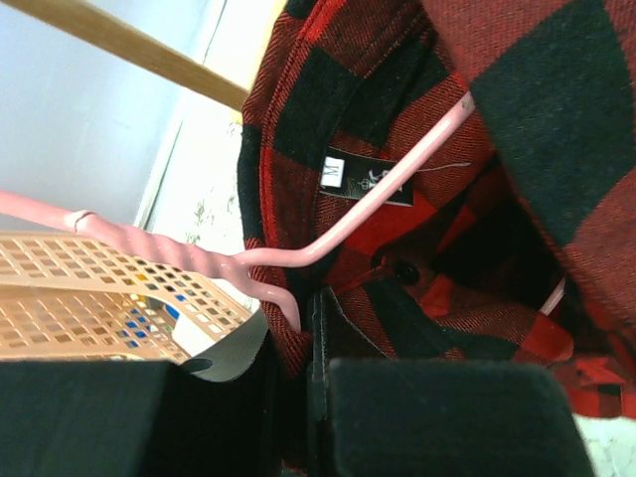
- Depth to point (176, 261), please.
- About 3.6 inches
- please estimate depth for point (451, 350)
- About 5.8 inches
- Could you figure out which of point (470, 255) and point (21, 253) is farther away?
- Point (21, 253)
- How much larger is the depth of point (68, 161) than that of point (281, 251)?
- About 14.7 inches
